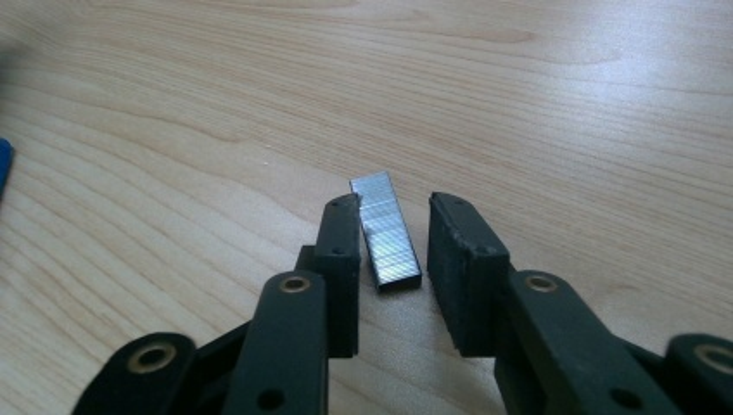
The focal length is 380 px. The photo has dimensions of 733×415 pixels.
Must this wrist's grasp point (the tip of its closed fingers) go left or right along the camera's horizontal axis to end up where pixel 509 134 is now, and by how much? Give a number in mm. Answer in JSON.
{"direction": "right", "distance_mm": 41}

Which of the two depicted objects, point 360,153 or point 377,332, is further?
point 360,153

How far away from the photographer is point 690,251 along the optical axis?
104mm

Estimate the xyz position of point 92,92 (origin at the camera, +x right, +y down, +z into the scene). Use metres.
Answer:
(-0.124, -0.052, 0.170)

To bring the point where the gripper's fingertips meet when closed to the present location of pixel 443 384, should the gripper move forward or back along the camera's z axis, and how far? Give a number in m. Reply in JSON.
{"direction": "back", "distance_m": 0.018}

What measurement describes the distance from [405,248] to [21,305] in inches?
4.89

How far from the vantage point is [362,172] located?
0.428 ft

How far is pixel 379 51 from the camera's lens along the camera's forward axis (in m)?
0.162

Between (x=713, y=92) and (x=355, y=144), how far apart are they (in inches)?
4.99

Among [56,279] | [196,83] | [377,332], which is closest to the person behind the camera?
[377,332]

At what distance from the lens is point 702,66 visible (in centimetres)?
13.7

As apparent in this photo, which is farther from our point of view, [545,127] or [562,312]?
[545,127]

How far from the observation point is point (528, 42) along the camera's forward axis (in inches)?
6.07

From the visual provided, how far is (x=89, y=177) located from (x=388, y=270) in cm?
12.5

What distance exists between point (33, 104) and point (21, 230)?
0.234ft

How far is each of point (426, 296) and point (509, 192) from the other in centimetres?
4.5

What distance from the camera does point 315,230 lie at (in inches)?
4.76

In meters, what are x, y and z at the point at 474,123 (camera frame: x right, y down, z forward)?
(0.039, -0.030, 0.136)

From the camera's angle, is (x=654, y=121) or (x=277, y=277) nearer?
(x=277, y=277)

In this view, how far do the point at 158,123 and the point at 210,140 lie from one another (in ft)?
0.091

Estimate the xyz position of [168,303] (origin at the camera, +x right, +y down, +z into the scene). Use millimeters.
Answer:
(-60, 29, 114)

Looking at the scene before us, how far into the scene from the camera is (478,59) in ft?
0.499

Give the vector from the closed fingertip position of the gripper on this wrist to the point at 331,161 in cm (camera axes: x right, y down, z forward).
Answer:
(-2.1, -2.3, 2.2)

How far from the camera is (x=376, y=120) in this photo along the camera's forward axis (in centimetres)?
14.2

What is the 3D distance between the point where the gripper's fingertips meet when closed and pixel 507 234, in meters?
0.034

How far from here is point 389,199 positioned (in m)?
0.102

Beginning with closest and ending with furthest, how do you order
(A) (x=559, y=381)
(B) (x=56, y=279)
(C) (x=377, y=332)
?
(A) (x=559, y=381), (C) (x=377, y=332), (B) (x=56, y=279)
